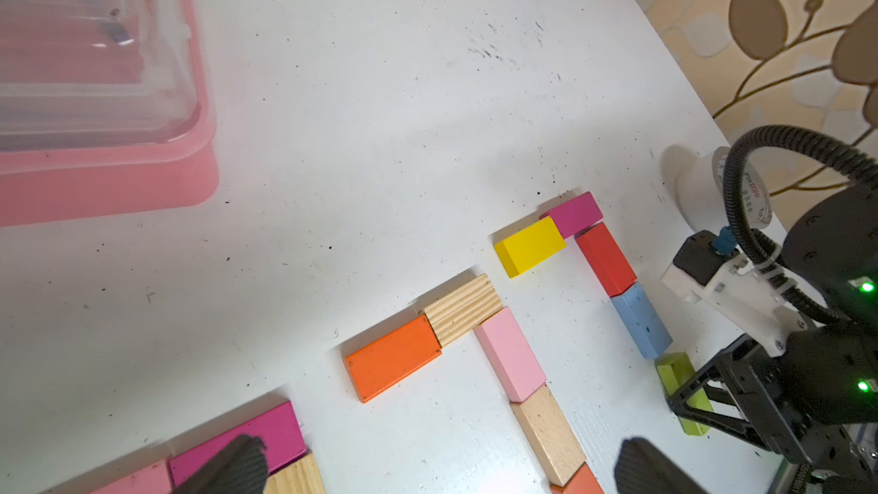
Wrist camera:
### Determine if the blue block at pixel 651,335 is positioned left of the end effector. Return a boolean.
False

### What's the fingertip-to-target distance if the target is the magenta block at pixel 574,214?
About 28.5 centimeters.

### Along the line the hand is pointing, how far ahead of the fingertips does the blue block at pixel 651,335 lie?
About 20.1 centimeters.

### Does the yellow block at pixel 538,242 appear on the left or right relative to the tool tip?
Right.

### How far must I push the gripper forward so the fingertips line up with the pink block at pixel 501,338?
About 15.3 centimeters.

### What's the distance to the yellow block at pixel 538,242 from the camera position?
About 31.4 centimeters.

### How far must I translate sideways so my jaws align with the pink block at pixel 501,338?
4.3 centimeters right.

